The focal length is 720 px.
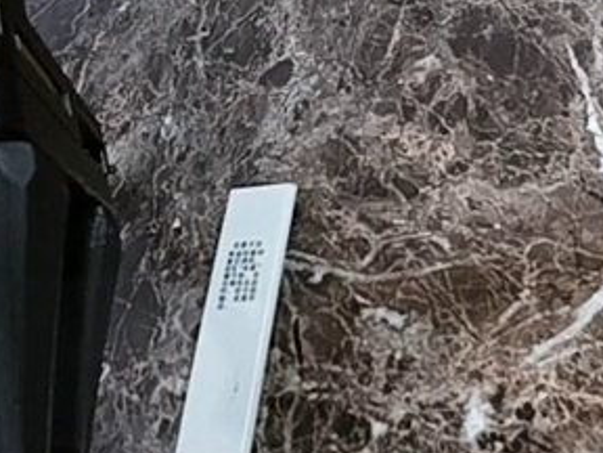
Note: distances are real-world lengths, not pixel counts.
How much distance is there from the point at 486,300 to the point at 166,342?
120 millimetres

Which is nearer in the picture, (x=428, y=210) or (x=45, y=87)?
(x=45, y=87)

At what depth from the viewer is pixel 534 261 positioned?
0.723 ft

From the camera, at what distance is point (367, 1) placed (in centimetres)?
31.3

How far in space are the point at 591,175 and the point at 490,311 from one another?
0.192 ft

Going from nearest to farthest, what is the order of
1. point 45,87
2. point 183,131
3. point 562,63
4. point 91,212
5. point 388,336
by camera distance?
point 45,87
point 91,212
point 388,336
point 562,63
point 183,131

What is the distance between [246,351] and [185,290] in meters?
0.04

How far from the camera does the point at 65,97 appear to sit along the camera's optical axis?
0.415 feet

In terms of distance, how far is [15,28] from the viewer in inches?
3.97

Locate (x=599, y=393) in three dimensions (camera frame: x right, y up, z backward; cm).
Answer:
(8.6, -4.7, -19.1)

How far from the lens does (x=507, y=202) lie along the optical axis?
0.23 m

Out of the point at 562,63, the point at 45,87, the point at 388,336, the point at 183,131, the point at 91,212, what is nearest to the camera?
the point at 45,87

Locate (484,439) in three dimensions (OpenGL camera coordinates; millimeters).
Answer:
(54, -62, -199)

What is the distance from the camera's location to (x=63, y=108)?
0.12 meters

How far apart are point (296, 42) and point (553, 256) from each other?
0.519 feet

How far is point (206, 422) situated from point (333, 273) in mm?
68

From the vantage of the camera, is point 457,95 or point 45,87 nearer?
point 45,87

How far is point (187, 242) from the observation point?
0.28m

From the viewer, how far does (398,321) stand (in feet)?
0.75

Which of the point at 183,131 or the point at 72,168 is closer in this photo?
the point at 72,168

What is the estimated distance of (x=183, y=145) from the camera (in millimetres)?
314

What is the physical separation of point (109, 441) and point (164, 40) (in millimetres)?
206

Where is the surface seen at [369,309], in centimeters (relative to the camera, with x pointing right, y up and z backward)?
(2.3, -2.7, -23.6)
